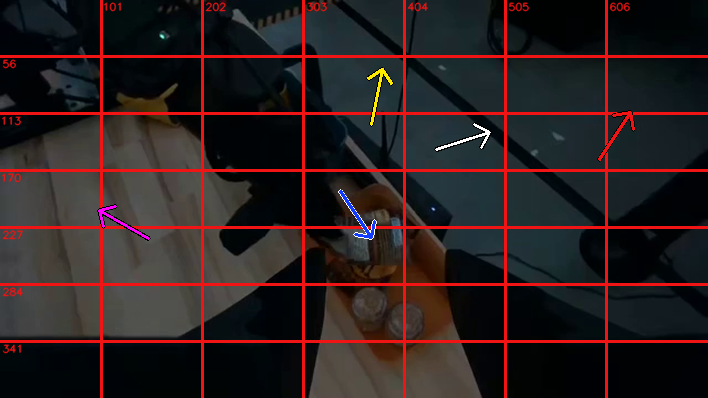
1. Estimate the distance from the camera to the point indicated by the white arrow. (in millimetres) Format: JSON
{"value_mm": 1871}
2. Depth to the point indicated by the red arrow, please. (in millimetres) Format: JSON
{"value_mm": 1955}
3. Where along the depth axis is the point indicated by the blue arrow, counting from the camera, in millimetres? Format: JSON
{"value_mm": 383}
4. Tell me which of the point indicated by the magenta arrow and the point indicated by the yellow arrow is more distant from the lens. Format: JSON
{"value": "point indicated by the yellow arrow"}
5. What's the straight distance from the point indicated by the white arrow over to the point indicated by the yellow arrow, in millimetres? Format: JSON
{"value_mm": 762}
